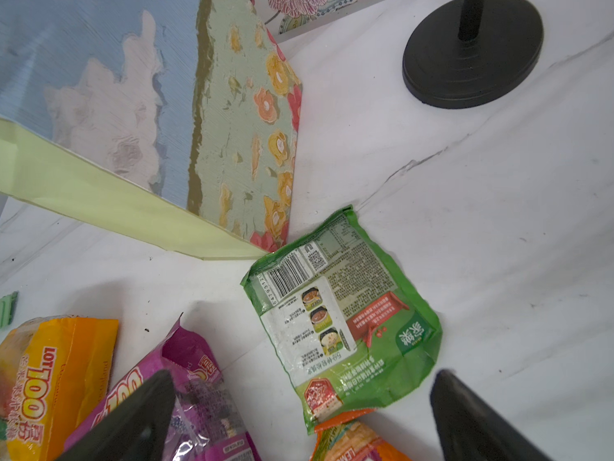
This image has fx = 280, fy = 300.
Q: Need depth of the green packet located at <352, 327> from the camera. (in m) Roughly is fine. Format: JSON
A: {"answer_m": 0.21}
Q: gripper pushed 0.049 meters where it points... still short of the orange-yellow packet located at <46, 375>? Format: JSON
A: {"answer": true}
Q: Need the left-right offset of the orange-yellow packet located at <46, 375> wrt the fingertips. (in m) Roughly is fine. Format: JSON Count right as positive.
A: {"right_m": -0.25}
